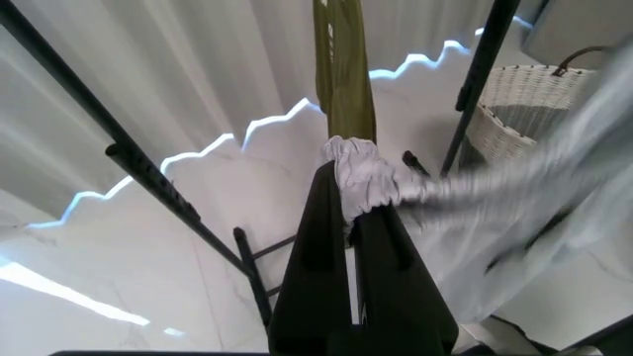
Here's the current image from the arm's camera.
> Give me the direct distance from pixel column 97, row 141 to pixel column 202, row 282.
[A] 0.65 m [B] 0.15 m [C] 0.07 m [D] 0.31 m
[A]
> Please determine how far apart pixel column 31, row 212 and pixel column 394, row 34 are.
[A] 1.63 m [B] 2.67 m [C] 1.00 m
[A]
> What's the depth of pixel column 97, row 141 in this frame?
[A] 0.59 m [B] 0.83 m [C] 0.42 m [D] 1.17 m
[D]
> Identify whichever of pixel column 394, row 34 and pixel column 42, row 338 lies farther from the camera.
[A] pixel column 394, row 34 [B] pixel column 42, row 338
[A]
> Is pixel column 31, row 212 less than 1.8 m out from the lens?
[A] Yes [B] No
[A]
